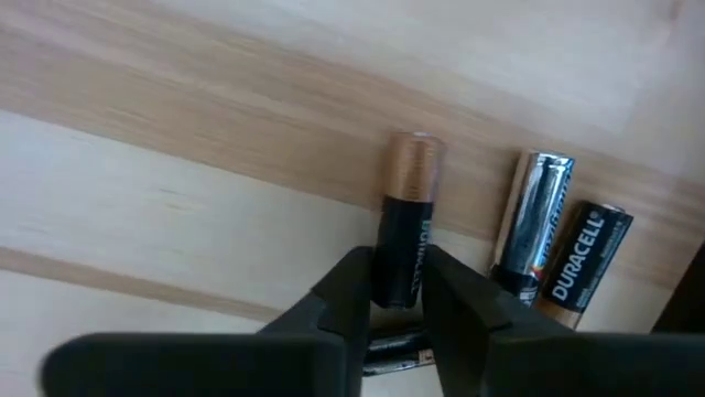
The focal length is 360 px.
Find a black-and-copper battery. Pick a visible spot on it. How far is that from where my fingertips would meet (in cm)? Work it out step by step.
Where the fingertips would meet: at (390, 262), depth ≈ 10.9 cm
Black-and-copper battery: at (414, 152), depth ≈ 8.9 cm
Ahead = object depth - fingertip depth = 8.9 - 10.9 = -2.0 cm
Right of the fingertips ≈ 0.4 cm
Down from the fingertips ≈ -3.1 cm
Distance = sqrt(ahead^2 + right^2 + down^2) = sqrt((-2.0)^2 + 0.4^2 + (-3.1)^2) = 3.7 cm
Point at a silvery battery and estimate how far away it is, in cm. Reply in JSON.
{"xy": [544, 169], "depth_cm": 9.1}
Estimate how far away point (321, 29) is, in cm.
8.7
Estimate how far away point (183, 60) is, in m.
0.09
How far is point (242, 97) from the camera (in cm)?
9.0
